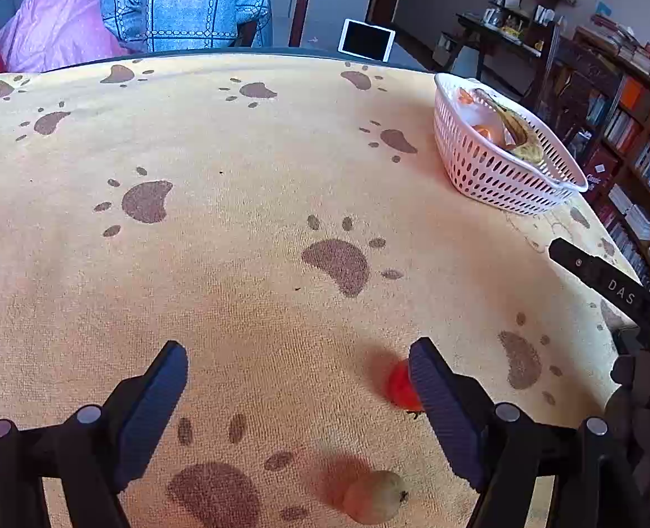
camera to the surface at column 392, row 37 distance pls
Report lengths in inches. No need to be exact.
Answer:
48
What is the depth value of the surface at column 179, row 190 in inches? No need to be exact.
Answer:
9
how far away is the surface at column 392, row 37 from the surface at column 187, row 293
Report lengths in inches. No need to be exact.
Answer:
59
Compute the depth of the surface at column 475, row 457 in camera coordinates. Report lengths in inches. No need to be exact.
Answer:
3
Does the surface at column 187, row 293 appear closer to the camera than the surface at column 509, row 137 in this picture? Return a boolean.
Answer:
true
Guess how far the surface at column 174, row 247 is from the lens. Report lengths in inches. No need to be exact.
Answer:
8
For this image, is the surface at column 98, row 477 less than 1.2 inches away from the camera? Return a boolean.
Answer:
false
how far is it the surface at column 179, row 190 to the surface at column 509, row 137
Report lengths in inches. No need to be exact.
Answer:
13
